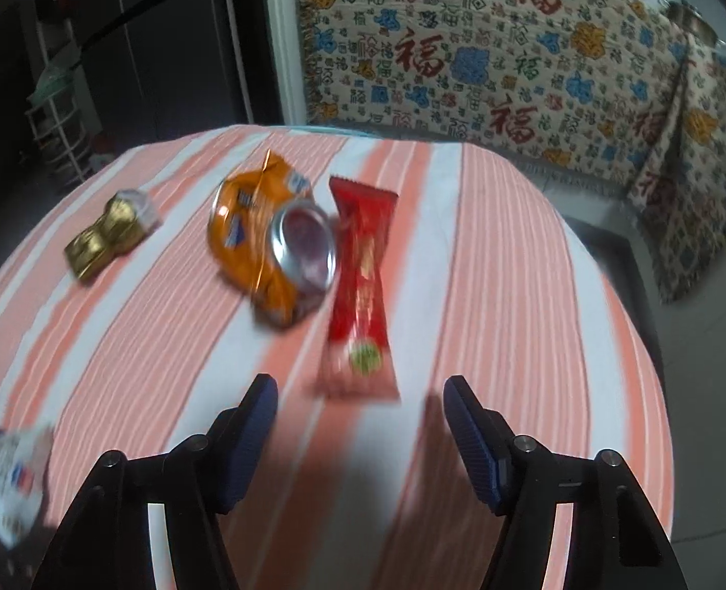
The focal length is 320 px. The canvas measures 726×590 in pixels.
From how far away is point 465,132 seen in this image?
2.198ft

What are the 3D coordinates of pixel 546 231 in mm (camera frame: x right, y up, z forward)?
(125, 44, 185)

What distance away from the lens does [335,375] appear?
12.1 centimetres

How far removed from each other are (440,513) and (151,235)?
25.1 cm

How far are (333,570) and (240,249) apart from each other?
5.66 inches

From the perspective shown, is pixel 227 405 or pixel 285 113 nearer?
pixel 227 405

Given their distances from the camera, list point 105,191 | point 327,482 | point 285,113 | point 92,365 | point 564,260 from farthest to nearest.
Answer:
point 285,113
point 105,191
point 564,260
point 92,365
point 327,482

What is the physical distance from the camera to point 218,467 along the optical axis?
0.067 m

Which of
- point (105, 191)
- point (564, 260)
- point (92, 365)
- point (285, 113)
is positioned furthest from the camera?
point (285, 113)

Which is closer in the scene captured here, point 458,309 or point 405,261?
point 458,309

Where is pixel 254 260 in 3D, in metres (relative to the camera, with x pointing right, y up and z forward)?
(-0.049, 0.015, 0.135)

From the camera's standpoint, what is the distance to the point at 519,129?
0.609m

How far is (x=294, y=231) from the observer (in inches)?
5.69

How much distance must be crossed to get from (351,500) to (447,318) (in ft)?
0.308

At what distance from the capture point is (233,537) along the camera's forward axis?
3.56 inches

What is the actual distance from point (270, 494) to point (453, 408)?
80 millimetres

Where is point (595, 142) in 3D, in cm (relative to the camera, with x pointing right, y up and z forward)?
(56.7, 37.2, 54.3)

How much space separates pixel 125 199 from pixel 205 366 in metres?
0.148

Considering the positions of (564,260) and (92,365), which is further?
(564,260)

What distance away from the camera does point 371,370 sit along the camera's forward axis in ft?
0.405

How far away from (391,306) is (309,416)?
0.066 metres

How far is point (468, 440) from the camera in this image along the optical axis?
87mm

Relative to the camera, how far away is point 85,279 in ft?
0.565
